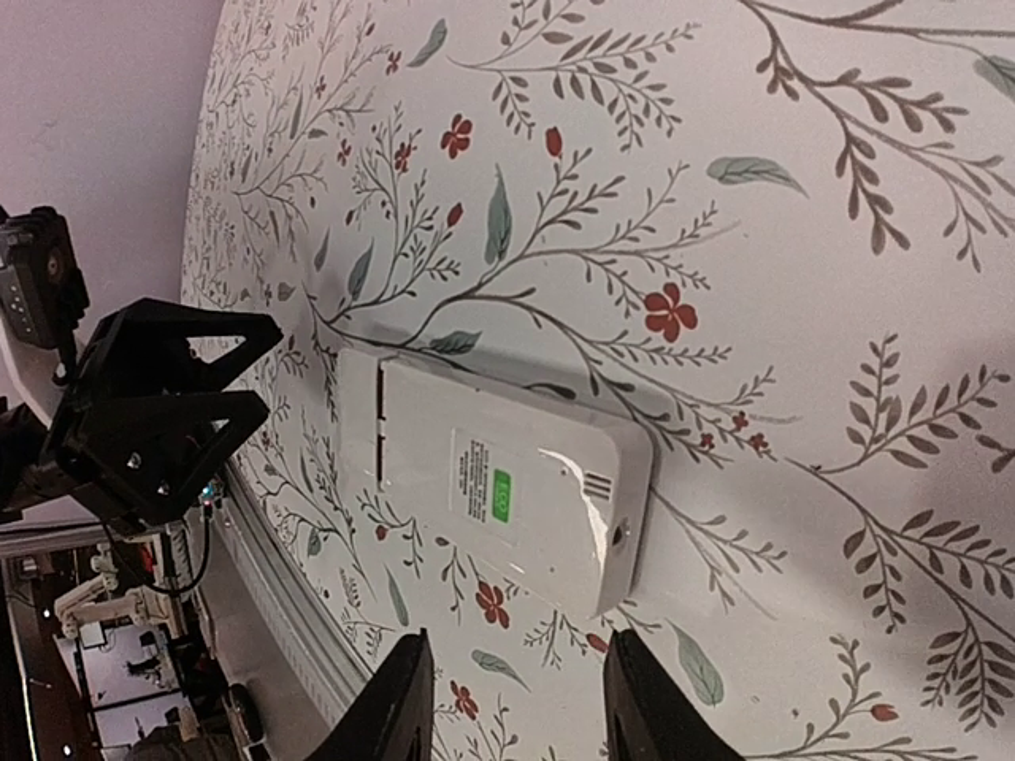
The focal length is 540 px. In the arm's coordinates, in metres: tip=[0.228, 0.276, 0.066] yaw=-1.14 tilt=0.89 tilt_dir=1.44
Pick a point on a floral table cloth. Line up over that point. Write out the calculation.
Floral table cloth: pixel (717, 222)
Where the gripper would land: (667, 576)
Error right in the picture ≈ 0.018 m
Error up in the picture ≈ 0.087 m
Picture right, in the arm's axes = (cos(yaw), sin(yaw)) = (cos(-1.14), sin(-1.14)) = (0.418, -0.909)
Picture up, in the arm's axes = (-sin(yaw), cos(yaw)) = (0.909, 0.418)
Move = error right * picture right + error up * picture up = 0.018 * (0.418, -0.909) + 0.087 * (0.909, 0.418) = (0.087, 0.020) m
Goal = tip + move = (0.228, 0.276) + (0.087, 0.020) = (0.315, 0.296) m
Distance to move = sqrt(0.087^2 + 0.020^2) = 0.089 m
Already lined up (within 0.02 m)? 0.089 >= 0.02, so no
